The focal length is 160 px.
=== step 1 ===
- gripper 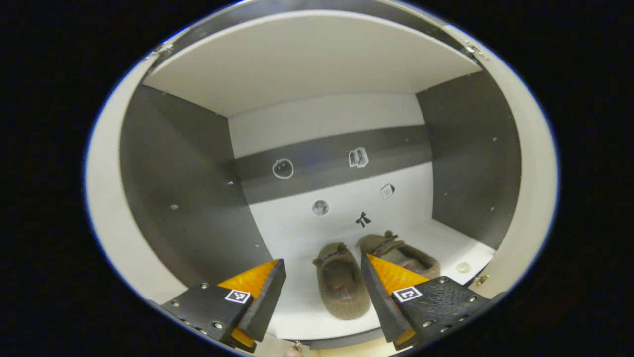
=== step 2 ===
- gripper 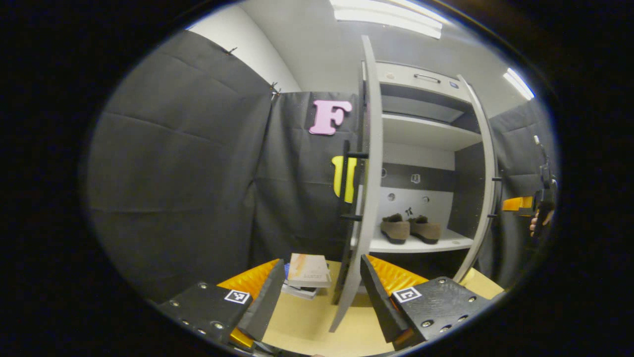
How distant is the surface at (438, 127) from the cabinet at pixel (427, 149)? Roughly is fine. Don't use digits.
Twenty-six centimetres.
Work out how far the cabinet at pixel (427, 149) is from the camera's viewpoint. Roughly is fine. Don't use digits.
Sixty-five centimetres.
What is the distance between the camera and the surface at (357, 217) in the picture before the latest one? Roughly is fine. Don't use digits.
Thirty-eight centimetres.
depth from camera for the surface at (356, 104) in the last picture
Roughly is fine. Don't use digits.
One hundred six centimetres.
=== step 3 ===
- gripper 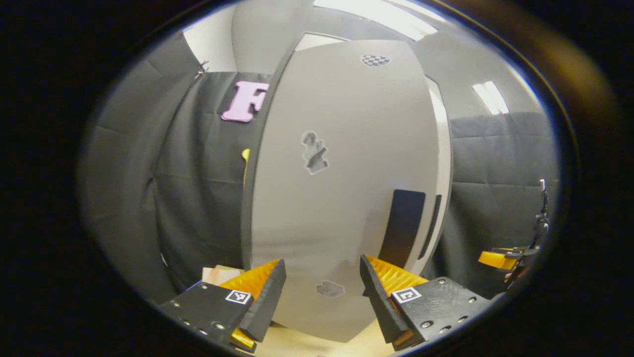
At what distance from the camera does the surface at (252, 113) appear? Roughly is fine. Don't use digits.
Seventy-eight centimetres.
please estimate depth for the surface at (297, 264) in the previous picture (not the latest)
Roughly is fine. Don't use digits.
Seventy-three centimetres.
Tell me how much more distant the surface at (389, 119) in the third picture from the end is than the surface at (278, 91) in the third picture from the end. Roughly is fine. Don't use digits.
Eight centimetres.
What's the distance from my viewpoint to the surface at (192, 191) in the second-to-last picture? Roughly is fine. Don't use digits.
Fifty-seven centimetres.
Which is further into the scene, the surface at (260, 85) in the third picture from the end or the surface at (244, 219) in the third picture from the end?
The surface at (244, 219) in the third picture from the end.
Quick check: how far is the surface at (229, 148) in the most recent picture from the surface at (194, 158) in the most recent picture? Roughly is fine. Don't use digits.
Twenty-one centimetres.
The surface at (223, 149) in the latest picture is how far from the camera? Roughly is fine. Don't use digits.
Seventy-two centimetres.
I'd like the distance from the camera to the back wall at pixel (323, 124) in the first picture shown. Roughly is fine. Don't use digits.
Thirty-four centimetres.
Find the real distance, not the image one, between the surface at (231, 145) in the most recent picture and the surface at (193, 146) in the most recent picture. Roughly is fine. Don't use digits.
Twenty-three centimetres.
